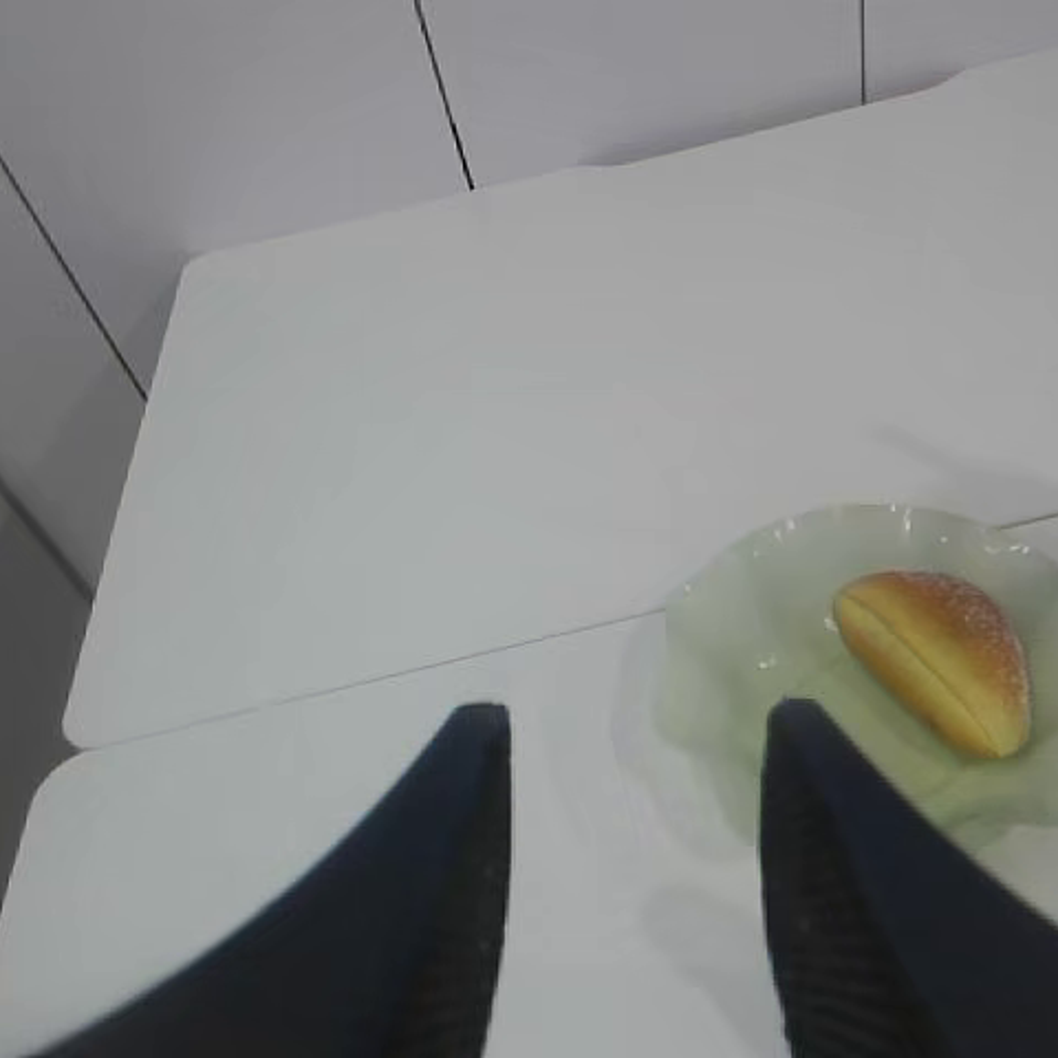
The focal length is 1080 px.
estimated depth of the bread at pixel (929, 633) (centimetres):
51.9
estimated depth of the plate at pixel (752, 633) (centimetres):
58.5
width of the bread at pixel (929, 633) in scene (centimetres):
6.6
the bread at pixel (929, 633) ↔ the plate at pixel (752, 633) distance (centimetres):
10.1
